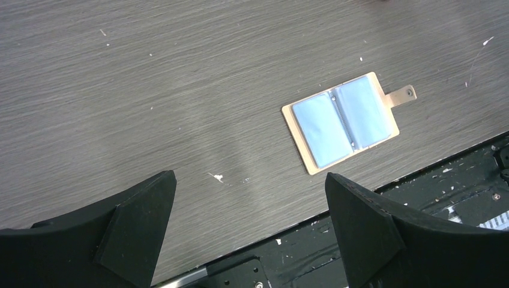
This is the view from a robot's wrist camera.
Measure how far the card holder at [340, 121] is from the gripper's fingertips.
10 inches
